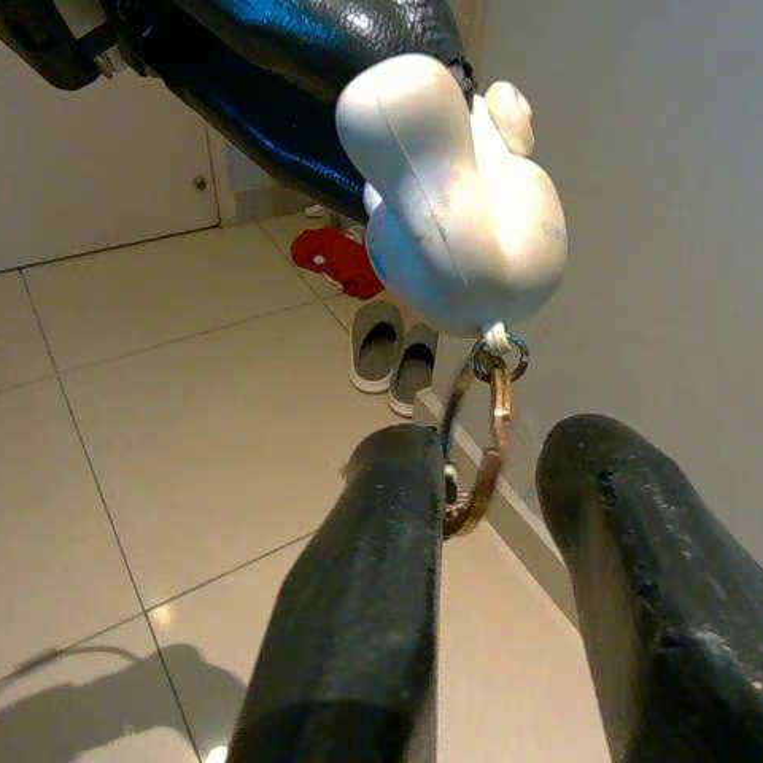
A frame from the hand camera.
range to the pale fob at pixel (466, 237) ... 9.3 cm
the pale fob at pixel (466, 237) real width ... 2.8 cm
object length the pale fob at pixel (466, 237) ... 4.0 cm
